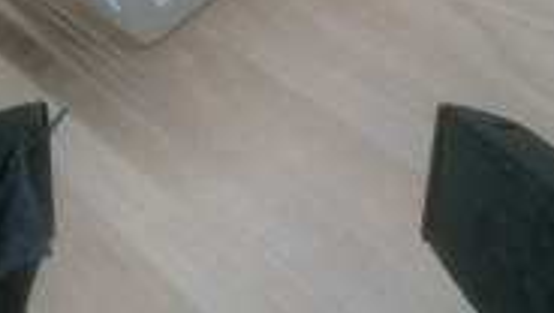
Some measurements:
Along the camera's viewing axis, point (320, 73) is 25 cm out.
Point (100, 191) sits 23 cm from the camera.
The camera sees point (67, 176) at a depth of 23 cm.
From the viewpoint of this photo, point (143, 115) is 24 cm away.
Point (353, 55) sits 25 cm from the camera.
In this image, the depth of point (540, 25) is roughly 25 cm.
